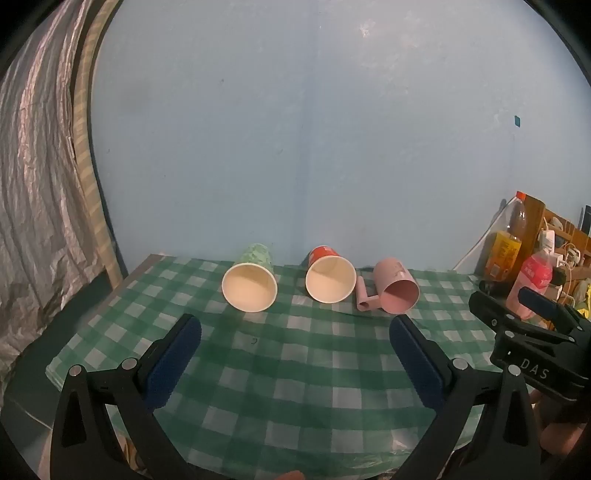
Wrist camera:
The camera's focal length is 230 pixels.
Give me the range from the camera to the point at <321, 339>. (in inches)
Depth: 12.4 in.
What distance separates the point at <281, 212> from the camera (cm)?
Its depth is about 45.6 cm.
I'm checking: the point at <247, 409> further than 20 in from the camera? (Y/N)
N
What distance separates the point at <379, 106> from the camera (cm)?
35.3 cm or so.
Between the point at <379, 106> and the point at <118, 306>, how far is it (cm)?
~61.6 cm
